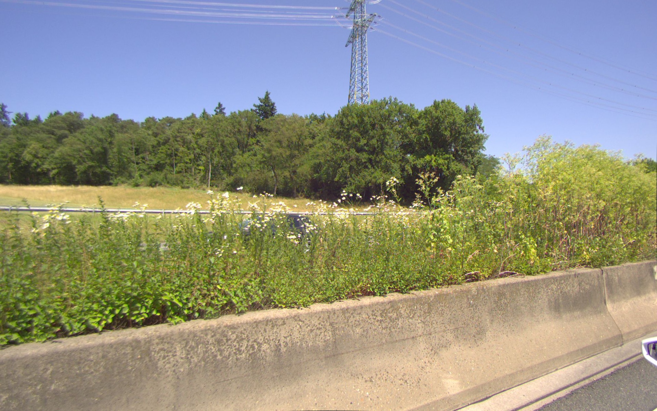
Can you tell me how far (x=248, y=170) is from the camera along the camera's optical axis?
249 ft

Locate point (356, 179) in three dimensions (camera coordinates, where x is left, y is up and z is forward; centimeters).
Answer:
(-386, 421, 5200)

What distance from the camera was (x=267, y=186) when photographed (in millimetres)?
76113

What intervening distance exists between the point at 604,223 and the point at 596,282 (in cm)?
147

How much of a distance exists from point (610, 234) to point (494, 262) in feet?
9.63

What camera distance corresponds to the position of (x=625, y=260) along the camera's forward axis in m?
4.72

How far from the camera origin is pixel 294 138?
70.1 m

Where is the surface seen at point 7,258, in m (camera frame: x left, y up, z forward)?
(2.27, -0.34, 2.37)

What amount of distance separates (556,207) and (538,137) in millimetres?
1029

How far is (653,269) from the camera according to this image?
506 cm

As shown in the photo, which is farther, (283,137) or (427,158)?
(283,137)

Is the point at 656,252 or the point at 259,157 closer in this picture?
the point at 656,252

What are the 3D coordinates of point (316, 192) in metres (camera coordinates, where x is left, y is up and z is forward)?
(3.13, 3.08, 70.26)

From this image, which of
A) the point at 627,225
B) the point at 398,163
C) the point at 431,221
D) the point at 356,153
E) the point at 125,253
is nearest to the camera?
the point at 125,253

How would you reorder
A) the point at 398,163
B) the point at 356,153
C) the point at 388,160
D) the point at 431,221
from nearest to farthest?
1. the point at 431,221
2. the point at 356,153
3. the point at 388,160
4. the point at 398,163

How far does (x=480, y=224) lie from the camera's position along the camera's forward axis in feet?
13.8

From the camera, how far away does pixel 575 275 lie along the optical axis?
398 cm

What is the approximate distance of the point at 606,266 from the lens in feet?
14.4

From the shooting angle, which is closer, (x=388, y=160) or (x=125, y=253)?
(x=125, y=253)

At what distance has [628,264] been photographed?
4716mm

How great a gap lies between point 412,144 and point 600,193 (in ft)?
193

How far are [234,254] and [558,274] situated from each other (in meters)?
3.71

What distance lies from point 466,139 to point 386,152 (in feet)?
67.0
